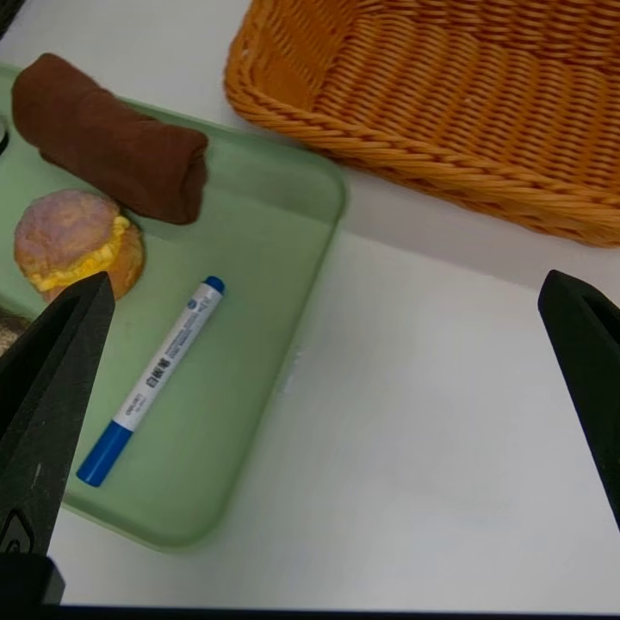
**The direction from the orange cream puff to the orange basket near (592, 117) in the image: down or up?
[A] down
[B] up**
B

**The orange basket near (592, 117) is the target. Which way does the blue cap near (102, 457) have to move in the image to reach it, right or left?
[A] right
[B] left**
A

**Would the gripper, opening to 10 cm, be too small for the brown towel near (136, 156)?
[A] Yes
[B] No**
B

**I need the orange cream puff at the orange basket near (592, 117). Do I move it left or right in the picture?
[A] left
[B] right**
B

